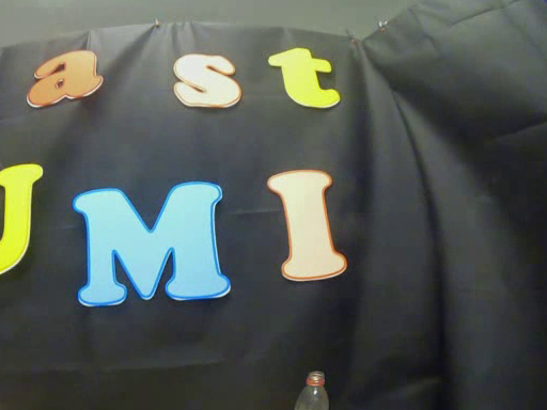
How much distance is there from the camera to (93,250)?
720 mm

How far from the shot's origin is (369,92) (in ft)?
3.629

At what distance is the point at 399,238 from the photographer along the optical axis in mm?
904

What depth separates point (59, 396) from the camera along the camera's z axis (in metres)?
0.582

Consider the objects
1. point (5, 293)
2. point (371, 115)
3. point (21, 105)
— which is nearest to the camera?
point (5, 293)

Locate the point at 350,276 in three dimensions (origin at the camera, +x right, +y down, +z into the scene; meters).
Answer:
(0.209, 0.198, 0.875)

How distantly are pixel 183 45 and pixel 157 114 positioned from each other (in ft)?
1.283

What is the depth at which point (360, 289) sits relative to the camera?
868mm

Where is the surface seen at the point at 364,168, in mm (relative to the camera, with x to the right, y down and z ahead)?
(273, -131, 996)

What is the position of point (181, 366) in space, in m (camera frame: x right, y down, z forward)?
(-0.201, 0.425, 0.694)

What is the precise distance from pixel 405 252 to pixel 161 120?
770 mm

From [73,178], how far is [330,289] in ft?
2.413

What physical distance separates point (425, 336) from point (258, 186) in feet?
2.096

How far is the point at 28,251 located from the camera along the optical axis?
677mm

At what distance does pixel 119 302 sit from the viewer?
70.2 cm

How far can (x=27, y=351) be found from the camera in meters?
0.593

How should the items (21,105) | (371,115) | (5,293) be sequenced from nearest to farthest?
(5,293) < (21,105) < (371,115)

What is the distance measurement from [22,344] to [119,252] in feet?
1.199

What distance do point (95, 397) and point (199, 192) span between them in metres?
0.637

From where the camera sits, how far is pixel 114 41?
1.012 m

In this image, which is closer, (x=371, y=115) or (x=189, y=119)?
(x=189, y=119)

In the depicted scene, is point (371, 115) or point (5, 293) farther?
point (371, 115)
